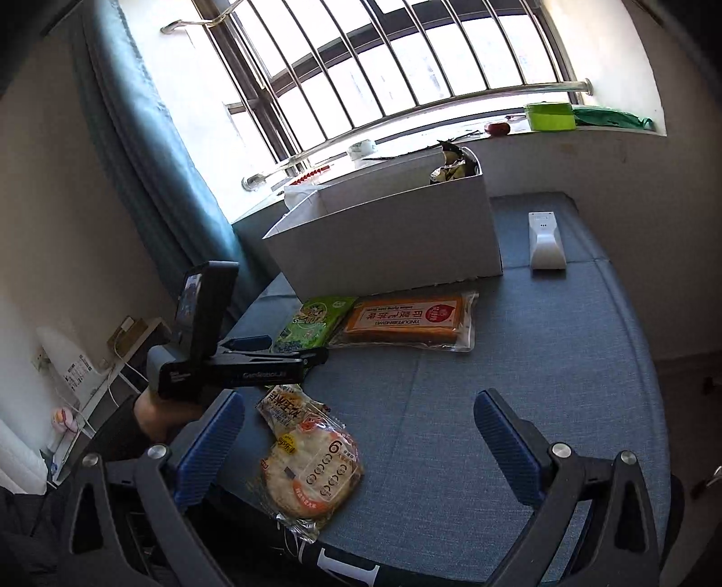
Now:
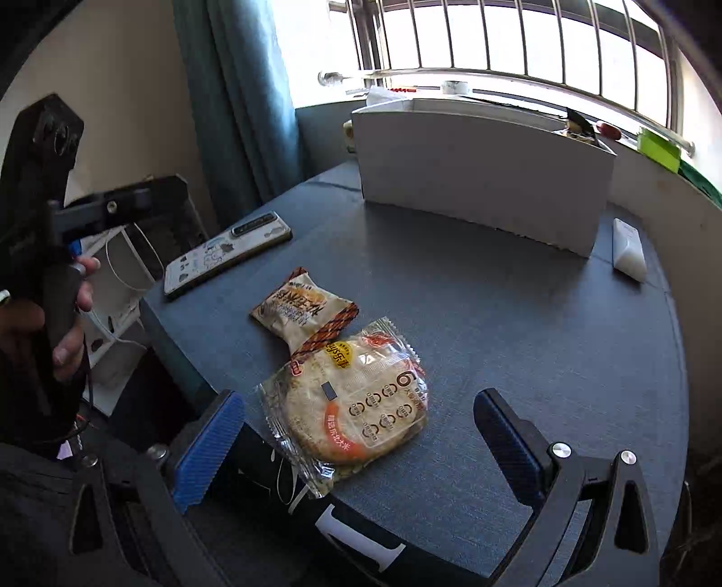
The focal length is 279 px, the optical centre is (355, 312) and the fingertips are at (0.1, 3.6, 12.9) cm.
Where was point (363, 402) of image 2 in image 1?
[313, 473]
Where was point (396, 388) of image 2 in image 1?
[331, 456]
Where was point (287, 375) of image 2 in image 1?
[266, 470]
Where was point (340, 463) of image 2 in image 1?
[316, 517]
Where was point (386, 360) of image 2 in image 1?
[319, 437]
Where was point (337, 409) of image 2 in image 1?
[299, 483]
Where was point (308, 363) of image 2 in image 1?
[271, 458]
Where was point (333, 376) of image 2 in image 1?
[288, 461]
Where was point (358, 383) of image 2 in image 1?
[306, 460]
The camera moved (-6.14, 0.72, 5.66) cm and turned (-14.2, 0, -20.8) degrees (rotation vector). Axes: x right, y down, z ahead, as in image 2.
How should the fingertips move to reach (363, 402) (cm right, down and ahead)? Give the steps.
Match in image 1: (313, 473)
Lens distortion: too large to triangulate
Depth ≈ 13.7 cm
Right of the camera ≈ 0.4 cm
Down from the camera ≈ 4.6 cm
From the fingertips = (right, down, depth) - fingertips = (0.4, 4.6, 13.7) - (0.1, 3.6, 12.9) = (0.3, 1.0, 0.8) cm
Between the fingers? maybe
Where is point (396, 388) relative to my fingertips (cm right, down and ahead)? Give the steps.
Match in image 1: (331, 456)
Lens distortion: too large to triangulate
Depth ≈ 13.9 cm
Right of the camera = (x - centre x) × depth / focal length = (396 - 355) × 13.9 / 279 = 2.0 cm
Down from the camera = (y - centre y) × depth / focal length = (388 - 312) × 13.9 / 279 = 3.8 cm
From the fingertips = (right, down, depth) - fingertips = (2.0, 3.8, 13.9) - (0.1, 3.6, 12.9) = (1.9, 0.2, 1.0) cm
Between the fingers? maybe
